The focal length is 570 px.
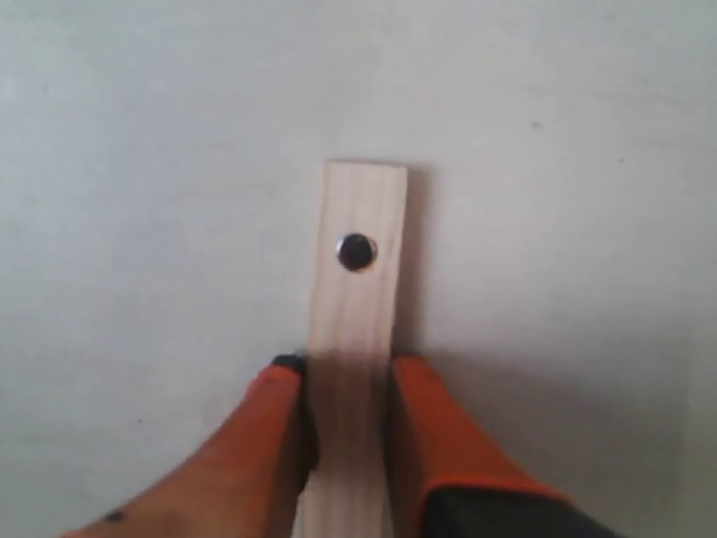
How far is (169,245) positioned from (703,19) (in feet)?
0.38

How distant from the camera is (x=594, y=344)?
0.12 m

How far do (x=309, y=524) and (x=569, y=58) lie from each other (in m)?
0.10

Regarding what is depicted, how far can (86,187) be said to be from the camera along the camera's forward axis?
0.398ft

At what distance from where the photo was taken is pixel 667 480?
128mm

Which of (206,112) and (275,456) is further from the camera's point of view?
(206,112)

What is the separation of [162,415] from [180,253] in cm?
3.8

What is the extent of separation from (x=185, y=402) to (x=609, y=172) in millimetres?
103

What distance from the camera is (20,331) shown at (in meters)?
0.13

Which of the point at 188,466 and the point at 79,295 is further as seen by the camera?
the point at 79,295

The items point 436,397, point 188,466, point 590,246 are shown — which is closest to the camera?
point 188,466

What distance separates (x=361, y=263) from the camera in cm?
10.8

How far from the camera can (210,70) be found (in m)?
0.12

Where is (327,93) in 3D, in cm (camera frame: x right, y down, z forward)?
(-0.6, -3.6, 11.5)

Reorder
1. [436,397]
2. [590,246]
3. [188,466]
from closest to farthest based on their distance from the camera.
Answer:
1. [188,466]
2. [436,397]
3. [590,246]

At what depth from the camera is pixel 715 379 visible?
0.12m

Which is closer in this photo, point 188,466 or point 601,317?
point 188,466

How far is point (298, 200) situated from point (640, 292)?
73 mm

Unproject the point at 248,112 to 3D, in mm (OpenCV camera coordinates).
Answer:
(-23, -32, 117)

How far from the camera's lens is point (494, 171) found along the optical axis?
116 millimetres

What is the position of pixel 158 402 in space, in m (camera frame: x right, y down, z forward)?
(-0.045, 0.030, 0.132)

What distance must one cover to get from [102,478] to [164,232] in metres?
0.06

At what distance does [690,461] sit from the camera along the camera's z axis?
127 millimetres
